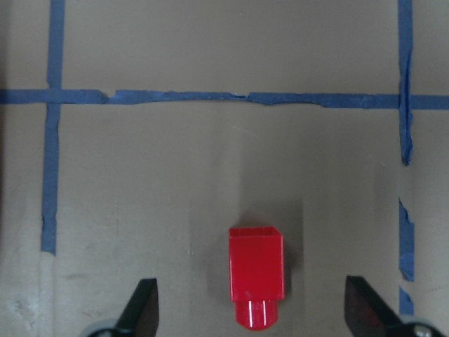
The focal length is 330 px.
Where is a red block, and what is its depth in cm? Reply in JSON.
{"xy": [256, 247], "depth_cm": 18.6}
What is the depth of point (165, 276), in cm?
21.9
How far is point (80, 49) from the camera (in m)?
0.22
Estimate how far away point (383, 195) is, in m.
0.22
